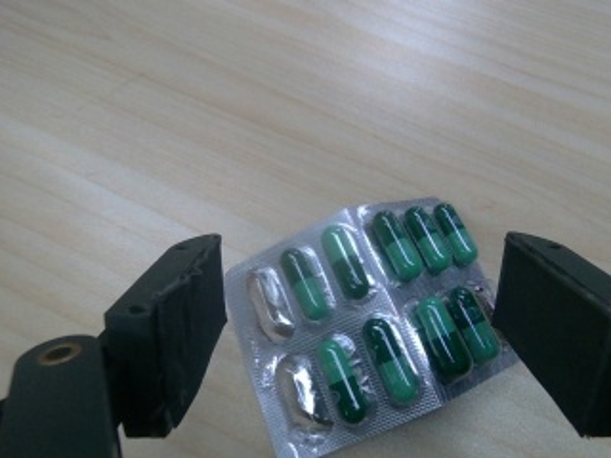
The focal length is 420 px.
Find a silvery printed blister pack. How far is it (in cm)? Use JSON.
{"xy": [359, 302], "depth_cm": 10.8}
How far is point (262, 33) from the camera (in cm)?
17.2
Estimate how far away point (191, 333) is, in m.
0.08
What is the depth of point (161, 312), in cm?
6.6
